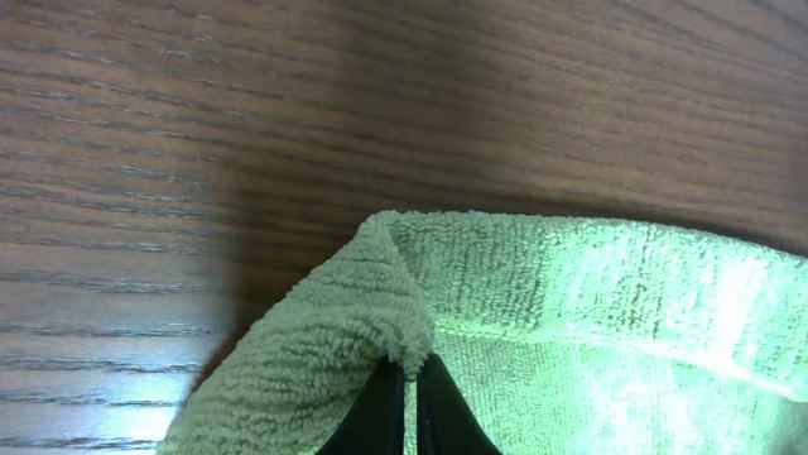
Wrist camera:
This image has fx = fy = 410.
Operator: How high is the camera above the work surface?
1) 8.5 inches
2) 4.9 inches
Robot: 2
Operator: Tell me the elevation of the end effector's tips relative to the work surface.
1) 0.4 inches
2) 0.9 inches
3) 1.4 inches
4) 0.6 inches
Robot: 3
